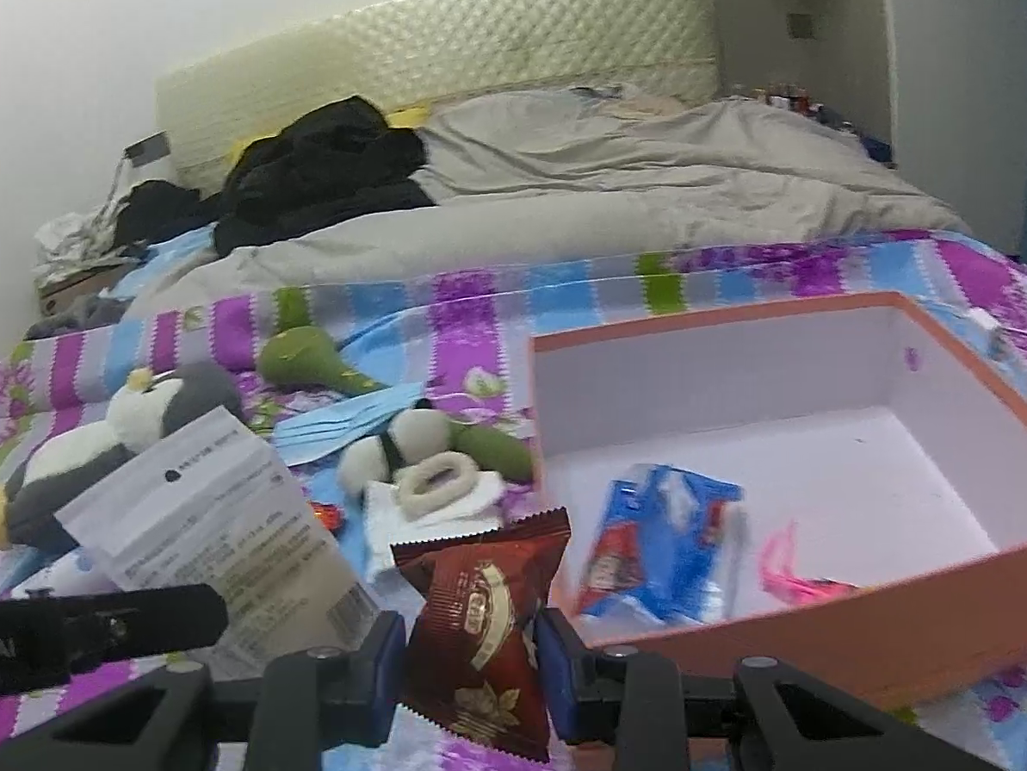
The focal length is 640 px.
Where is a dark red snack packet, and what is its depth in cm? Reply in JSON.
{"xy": [472, 676], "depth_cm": 14.5}
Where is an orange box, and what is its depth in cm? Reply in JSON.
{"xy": [854, 419], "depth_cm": 51.1}
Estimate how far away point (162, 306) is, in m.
0.910
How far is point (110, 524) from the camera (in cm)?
17.6
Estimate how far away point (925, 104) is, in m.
1.331
